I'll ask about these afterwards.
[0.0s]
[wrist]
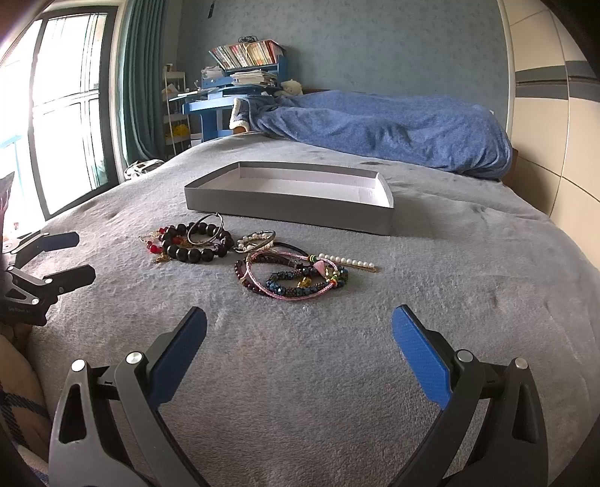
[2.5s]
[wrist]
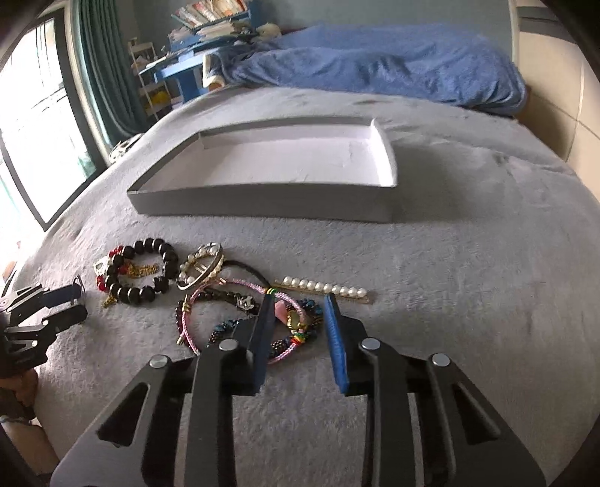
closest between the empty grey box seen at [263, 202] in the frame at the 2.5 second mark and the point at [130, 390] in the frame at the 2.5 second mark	The point at [130, 390] in the frame at the 2.5 second mark.
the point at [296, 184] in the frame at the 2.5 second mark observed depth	17.1 centimeters.
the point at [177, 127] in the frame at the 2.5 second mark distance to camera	51.9 centimeters.
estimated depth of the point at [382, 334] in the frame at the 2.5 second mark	12.2 centimeters.
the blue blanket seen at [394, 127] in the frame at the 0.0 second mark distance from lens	86.8 centimeters.
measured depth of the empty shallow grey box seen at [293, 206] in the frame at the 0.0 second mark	27.7 centimeters.
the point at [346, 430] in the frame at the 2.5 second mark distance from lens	8.7 centimeters.
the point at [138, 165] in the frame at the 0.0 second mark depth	148.6 centimeters.
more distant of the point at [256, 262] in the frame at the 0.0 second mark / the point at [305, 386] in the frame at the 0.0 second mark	The point at [256, 262] in the frame at the 0.0 second mark.
